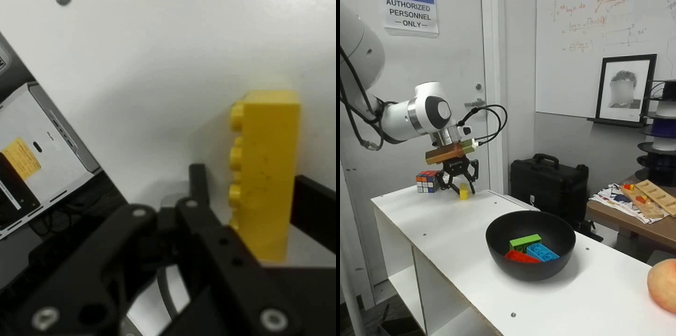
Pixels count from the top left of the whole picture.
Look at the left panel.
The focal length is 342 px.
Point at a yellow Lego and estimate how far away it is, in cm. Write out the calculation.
Pixel: (271, 173)
Edges: (232, 173), (294, 178)
Size in the image = sqrt((294 - 232)^2 + (178 - 173)^2) = 62 px
Real size ≈ 2.5 cm
Depth = focal length * real size / size in the image = 342 * 2.5 / 62 = 13.8 cm
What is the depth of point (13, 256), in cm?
111.5
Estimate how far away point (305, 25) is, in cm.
13.6
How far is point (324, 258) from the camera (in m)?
0.130
